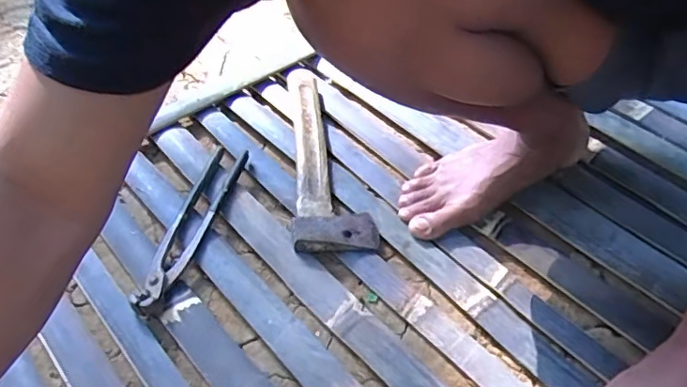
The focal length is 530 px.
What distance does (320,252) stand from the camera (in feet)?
1.801

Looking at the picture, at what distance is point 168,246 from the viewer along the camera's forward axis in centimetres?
53.8

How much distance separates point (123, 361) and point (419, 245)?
305 mm

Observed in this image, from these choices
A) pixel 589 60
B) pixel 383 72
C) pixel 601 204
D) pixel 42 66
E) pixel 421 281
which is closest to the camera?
pixel 42 66

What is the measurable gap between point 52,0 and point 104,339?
1.137 ft

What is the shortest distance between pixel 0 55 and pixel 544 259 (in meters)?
0.792

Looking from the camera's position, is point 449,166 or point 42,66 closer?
point 42,66

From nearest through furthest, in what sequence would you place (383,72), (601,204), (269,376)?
(383,72), (269,376), (601,204)

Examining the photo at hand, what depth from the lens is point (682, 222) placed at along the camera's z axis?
57.4 centimetres

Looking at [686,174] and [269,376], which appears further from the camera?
[686,174]

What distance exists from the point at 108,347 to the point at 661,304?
1.719ft

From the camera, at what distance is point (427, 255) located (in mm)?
550

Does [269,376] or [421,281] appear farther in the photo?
[421,281]

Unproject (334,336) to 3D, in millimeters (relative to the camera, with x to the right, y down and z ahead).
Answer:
(-8, 133, 494)

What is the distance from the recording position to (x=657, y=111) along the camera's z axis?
67.4 cm

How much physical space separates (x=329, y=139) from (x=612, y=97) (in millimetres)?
312

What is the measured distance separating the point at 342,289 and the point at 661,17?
351mm

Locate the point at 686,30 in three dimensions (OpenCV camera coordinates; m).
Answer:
(0.263, -0.125, 0.409)

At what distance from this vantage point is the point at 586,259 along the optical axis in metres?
0.556

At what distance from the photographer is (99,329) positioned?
50.7 centimetres

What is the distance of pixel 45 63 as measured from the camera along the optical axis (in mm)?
257

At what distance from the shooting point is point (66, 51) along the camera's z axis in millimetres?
253

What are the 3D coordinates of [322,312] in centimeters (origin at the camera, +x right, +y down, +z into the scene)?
(-2.0, 11.2, 50.1)
